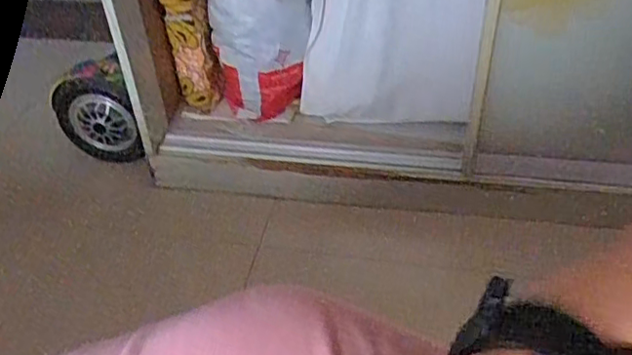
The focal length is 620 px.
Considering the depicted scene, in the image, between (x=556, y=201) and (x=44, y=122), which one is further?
(x=44, y=122)

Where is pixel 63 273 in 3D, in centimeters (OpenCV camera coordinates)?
(-72.9, 27.8, 178.9)

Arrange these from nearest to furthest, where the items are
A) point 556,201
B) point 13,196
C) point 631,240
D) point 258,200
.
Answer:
point 631,240 < point 556,201 < point 258,200 < point 13,196

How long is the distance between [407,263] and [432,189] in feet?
0.595

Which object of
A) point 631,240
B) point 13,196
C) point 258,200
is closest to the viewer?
point 631,240

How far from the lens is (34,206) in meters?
1.732

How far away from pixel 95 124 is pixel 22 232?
430 millimetres

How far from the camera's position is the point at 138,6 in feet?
4.635

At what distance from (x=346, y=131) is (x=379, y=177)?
6.67 inches

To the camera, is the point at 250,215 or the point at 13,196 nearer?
the point at 250,215

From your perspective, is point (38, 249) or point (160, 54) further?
point (38, 249)

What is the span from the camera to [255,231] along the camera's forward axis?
1533 millimetres

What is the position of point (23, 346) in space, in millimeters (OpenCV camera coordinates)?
(-863, 500, 1828)

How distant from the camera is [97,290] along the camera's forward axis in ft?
5.888

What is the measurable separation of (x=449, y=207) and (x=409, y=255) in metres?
0.142

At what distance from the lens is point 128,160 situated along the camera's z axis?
163.6cm

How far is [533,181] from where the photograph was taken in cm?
133.4

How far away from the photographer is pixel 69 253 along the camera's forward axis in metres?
1.770

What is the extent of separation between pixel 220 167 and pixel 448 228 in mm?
554

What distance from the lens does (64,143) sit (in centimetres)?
164.2

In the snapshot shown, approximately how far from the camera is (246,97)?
5.192ft

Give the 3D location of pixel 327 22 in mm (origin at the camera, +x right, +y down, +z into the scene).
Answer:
(28, -387, 1549)

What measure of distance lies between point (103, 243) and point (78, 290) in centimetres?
17.7
